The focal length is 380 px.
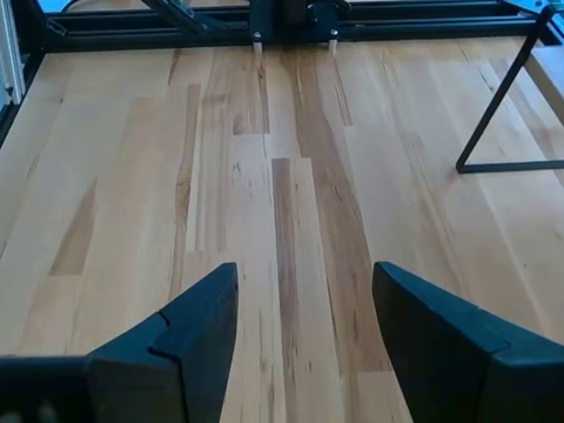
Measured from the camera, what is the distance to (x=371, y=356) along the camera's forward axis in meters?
0.314

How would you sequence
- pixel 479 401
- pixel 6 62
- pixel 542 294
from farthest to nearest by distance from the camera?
pixel 6 62, pixel 542 294, pixel 479 401

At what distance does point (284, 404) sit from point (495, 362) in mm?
268

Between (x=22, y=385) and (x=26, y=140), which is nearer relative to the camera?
(x=22, y=385)

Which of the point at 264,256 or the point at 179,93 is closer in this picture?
the point at 264,256

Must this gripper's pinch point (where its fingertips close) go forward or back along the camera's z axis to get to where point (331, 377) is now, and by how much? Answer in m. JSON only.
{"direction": "forward", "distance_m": 0.195}

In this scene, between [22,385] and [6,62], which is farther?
[6,62]

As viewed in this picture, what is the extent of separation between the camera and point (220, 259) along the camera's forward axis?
0.362 meters

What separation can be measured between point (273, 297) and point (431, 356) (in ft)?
0.893

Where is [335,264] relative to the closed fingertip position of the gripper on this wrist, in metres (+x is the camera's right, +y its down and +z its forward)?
(0.042, 0.032, 0.251)

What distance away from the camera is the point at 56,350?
0.311 meters

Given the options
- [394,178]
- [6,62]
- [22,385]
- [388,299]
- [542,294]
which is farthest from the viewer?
[6,62]

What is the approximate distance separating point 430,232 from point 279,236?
5.95 inches

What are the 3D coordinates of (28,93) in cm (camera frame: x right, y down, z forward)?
(-33.5, -15.6, 49.3)

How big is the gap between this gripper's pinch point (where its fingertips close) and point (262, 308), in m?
0.237

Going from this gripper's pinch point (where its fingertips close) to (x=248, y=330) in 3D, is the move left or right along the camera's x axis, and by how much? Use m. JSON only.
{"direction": "left", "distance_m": 0.037}

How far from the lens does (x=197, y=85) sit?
1.662ft

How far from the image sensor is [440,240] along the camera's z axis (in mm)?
376

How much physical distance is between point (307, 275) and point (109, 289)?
0.181 m

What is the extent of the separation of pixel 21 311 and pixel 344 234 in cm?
30.3

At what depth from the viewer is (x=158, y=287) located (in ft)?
1.131

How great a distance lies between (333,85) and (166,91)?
0.726 ft

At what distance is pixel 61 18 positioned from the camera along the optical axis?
0.549 m

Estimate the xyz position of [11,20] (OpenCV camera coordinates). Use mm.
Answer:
(-341, -240, 468)

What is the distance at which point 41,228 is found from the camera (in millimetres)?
377

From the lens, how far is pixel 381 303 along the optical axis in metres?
0.099

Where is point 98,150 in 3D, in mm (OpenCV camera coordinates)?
(-213, -70, 436)
